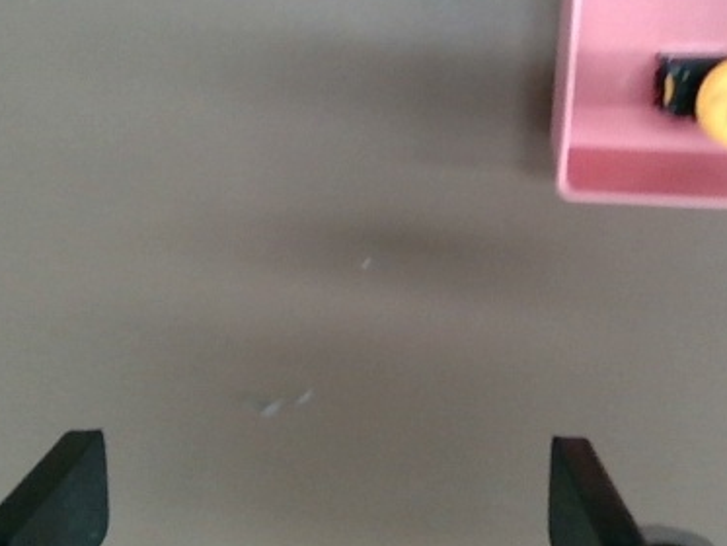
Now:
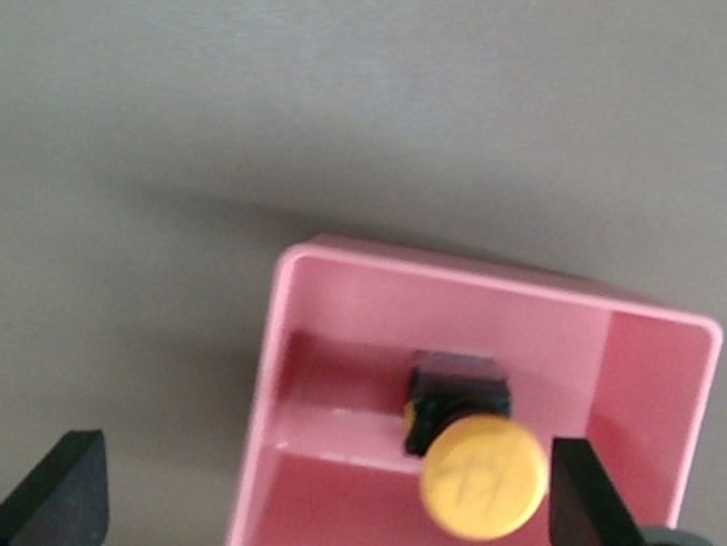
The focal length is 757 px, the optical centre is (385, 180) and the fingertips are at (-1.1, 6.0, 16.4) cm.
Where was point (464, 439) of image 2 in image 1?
[726, 73]
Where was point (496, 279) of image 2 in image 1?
out of view
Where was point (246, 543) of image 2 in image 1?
[572, 178]
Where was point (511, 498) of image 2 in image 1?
out of view
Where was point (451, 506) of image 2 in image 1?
[722, 124]
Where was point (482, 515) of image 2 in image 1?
out of view
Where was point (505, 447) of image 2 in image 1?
out of view
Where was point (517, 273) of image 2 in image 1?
out of view
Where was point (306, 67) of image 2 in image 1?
out of view
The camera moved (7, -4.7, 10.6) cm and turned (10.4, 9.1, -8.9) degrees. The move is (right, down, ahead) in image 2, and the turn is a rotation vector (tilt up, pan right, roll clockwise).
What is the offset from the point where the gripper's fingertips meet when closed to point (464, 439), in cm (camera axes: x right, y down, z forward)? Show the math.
In image 1: (726, 73)
Lens distortion: small
Corrected for the turn = (726, 73) rotated by (-10.4, -9.1, 8.9) degrees = (590, 255)
Parallax in y = 255 - 439 = -184 px
Pixels from centre = 255 - 180 = 75 px
Depth = (focal length * move down - pixels from centre * move ahead) / parallax = (757 * (-4.7) - 75 * 10.6) / (-184) = (-3557.9 - 795) / (-184) = -4352.9 / (-184) = 23.7 cm
Right of the camera = (x - centre x) * depth / focal length = (464 - 385) * 23.7 / 757 = 2.5 cm
Down from the camera = (y - centre y) * depth / focal length = (439 - 180) * 23.7 / 757 = 8.1 cm
Offset = (right, down, depth) - fingertips = (2.5, 8.1, 23.7) - (-1.1, 6.0, 16.4) = (3.6, 2.1, 7.3) cm
Between the fingers? no
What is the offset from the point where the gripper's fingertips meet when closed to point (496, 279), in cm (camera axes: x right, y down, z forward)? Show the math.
In image 1: out of view, so can't triangulate
Estimated depth ≈ 24.4 cm
Right of the camera = (x - centre x) * depth / focal length = (496 - 385) * 24.4 / 757 = 3.6 cm
Down from the camera = (y - centre y) * depth / focal length = (279 - 180) * 24.4 / 757 = 3.2 cm
Offset = (right, down, depth) - fingertips = (3.6, 3.2, 24.4) - (-1.1, 6.0, 16.4) = (4.7, -2.8, 8.0) cm
Between the fingers? no
